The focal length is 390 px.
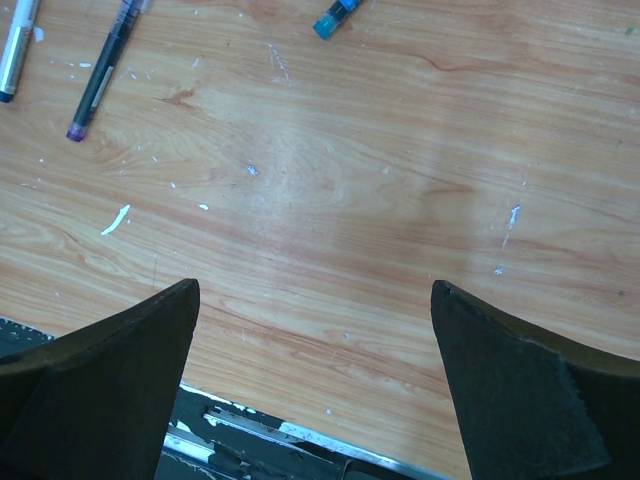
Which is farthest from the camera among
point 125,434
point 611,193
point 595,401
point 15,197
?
point 15,197

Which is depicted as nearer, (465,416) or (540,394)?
(540,394)

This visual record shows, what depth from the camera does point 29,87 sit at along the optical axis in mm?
273

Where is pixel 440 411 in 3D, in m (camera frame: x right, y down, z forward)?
(0.080, 0.113, 0.250)

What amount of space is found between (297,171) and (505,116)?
0.121 meters

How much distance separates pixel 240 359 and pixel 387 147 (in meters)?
0.176

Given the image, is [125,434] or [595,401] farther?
[125,434]

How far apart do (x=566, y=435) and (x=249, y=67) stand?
23.3 cm

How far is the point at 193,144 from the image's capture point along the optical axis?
9.96 inches

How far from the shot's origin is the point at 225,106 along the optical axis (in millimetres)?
243

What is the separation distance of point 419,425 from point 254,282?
144mm

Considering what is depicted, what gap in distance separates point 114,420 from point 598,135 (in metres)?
0.243

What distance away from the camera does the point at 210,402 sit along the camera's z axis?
0.289 metres

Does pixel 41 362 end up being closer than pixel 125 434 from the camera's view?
Yes

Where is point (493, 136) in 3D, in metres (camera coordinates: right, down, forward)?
(0.097, -0.056, 0.212)

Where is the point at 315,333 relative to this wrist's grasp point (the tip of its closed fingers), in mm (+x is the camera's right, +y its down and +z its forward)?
(5, 44, 110)

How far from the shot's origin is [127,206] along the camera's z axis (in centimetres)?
27.3

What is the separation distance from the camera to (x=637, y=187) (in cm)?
20.2

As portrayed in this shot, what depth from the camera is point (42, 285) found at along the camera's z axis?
0.304 meters

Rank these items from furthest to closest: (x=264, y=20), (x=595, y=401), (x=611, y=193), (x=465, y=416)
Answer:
(x=264, y=20) > (x=611, y=193) > (x=465, y=416) > (x=595, y=401)

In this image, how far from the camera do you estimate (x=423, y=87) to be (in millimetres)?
216

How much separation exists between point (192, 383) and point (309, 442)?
9.6 cm

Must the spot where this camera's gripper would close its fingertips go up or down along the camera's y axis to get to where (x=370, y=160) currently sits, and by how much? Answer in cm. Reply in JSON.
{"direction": "up", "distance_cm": 6.5}

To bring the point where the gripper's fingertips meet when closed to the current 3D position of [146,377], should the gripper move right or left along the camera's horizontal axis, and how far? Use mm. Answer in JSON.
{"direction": "left", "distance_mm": 40}

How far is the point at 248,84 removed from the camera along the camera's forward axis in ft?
0.779

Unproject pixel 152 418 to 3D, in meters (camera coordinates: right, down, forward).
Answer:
(-0.047, 0.051, 0.109)

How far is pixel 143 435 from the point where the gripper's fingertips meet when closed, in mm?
70
